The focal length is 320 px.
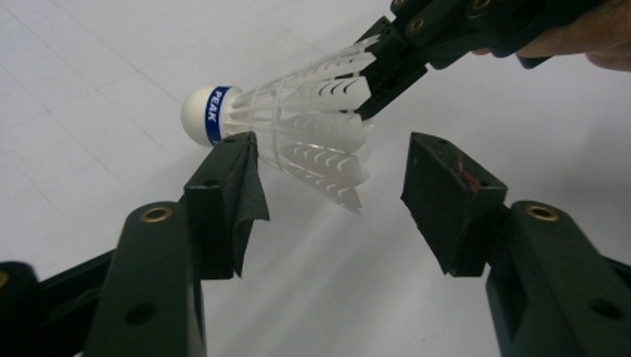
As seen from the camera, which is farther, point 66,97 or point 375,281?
point 66,97

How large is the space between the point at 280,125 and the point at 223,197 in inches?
1.70

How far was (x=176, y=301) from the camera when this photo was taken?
0.172 ft

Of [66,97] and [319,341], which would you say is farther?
[66,97]

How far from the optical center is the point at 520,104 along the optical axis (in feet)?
0.89

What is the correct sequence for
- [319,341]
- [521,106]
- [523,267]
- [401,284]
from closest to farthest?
[523,267], [319,341], [401,284], [521,106]

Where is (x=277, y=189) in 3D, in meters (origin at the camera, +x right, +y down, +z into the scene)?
(-0.022, 0.006, 0.188)

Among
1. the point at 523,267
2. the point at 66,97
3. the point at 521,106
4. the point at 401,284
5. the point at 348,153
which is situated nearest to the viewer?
the point at 523,267

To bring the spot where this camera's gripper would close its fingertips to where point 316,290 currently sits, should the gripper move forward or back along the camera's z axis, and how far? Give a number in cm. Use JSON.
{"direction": "forward", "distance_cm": 4.9}

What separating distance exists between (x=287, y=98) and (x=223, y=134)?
0.03 metres

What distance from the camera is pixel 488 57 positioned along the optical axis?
0.31 m

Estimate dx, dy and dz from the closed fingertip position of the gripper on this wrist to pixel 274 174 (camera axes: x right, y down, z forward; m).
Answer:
(-0.029, 0.002, 0.085)

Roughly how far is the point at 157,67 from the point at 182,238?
0.688ft

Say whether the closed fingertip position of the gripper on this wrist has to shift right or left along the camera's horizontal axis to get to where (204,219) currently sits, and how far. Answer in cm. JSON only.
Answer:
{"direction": "left", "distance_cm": 3.1}

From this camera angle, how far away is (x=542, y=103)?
0.28 m

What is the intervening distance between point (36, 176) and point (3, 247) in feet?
0.13

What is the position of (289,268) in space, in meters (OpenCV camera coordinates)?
(-0.013, 0.045, 0.161)

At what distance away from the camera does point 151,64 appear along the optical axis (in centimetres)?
23.3

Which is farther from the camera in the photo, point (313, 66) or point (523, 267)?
point (313, 66)

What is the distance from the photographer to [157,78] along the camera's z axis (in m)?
0.23

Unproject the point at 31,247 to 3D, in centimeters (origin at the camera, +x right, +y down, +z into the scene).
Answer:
(-13.2, 3.2, 14.9)

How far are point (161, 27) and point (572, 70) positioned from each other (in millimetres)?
384

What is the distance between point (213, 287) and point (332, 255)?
0.06m

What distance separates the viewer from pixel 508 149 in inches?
9.33

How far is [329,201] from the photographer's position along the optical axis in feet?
0.62

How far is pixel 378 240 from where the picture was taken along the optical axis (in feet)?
0.58

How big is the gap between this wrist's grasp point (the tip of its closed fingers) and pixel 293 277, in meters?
0.08
